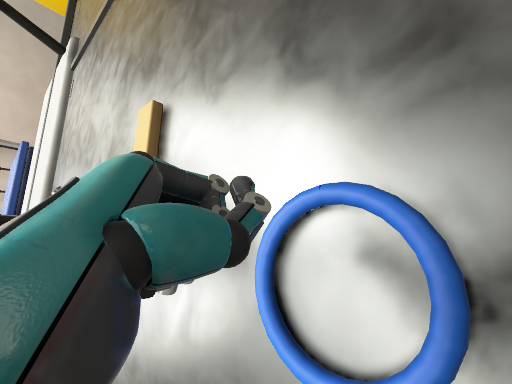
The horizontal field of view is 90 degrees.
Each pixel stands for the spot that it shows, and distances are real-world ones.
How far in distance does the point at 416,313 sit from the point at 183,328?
0.708 feet

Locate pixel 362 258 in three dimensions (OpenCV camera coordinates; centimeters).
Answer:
(6.2, 3.9, 14.8)

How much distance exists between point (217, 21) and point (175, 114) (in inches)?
4.89

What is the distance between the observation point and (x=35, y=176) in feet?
3.901

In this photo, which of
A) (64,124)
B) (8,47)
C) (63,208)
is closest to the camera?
(63,208)

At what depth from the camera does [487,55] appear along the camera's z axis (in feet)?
0.401

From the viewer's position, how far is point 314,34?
19.8cm

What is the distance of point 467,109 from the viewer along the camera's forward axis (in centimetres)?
12.4

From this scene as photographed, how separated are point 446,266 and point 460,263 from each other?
13mm

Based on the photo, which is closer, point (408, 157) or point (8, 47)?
point (408, 157)

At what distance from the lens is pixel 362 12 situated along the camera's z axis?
0.566ft

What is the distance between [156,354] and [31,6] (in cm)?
667.4

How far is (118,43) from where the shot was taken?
24.38 inches

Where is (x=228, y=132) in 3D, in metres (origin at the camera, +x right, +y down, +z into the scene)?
(-0.028, -0.060, 0.256)

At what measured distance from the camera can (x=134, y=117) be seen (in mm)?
457

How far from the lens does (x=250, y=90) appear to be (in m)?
0.242

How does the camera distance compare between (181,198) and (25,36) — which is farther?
(25,36)

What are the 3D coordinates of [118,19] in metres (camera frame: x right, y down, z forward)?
(-0.356, -0.446, 0.658)

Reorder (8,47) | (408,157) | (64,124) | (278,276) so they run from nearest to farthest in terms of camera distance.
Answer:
(408,157), (278,276), (64,124), (8,47)

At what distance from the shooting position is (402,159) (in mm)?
141

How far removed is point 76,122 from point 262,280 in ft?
3.086

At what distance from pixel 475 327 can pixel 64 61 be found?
4.877 feet
